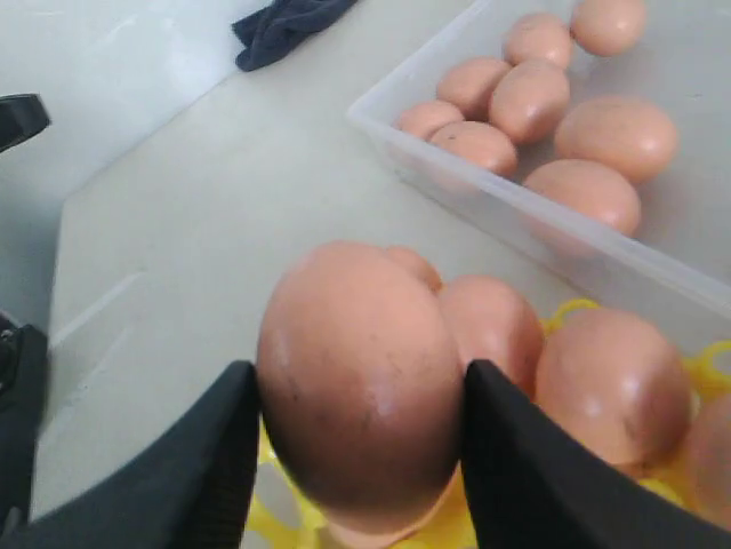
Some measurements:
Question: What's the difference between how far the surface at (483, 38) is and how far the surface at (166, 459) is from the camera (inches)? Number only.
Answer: 13.0

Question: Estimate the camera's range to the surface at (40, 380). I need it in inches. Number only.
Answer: 17.8

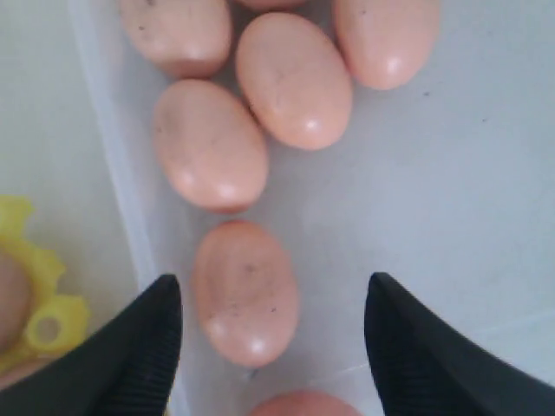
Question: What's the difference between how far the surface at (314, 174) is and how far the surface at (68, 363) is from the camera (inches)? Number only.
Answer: 5.0

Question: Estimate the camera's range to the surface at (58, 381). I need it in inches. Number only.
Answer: 2.7

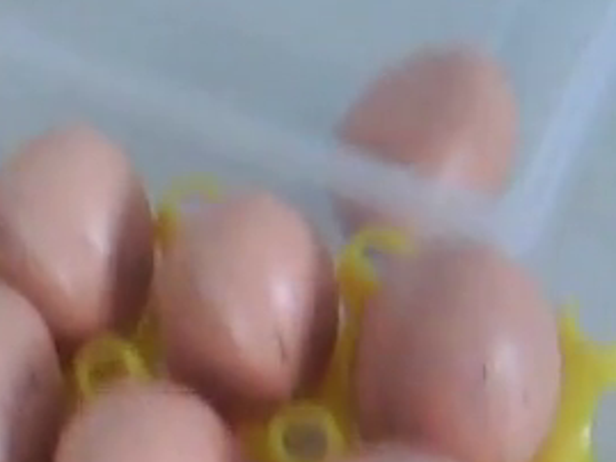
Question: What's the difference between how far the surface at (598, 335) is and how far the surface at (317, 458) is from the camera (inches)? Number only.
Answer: 2.8

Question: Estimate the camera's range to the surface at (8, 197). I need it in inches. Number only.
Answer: 10.3

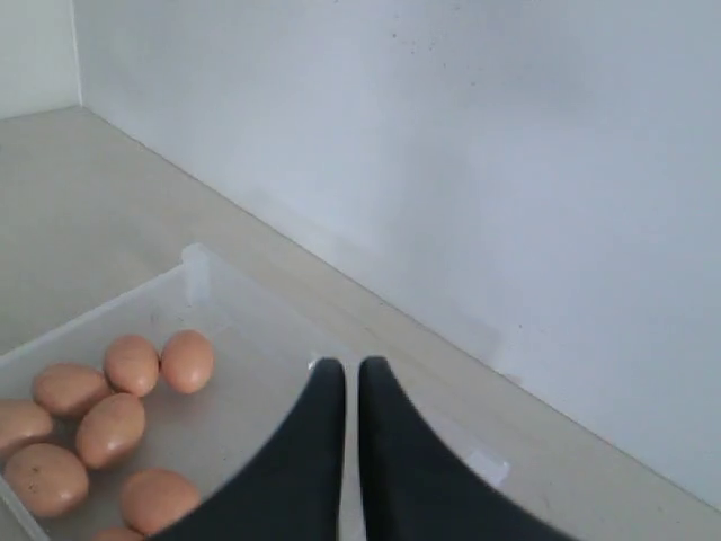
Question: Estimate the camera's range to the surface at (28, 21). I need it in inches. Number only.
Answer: 32.3

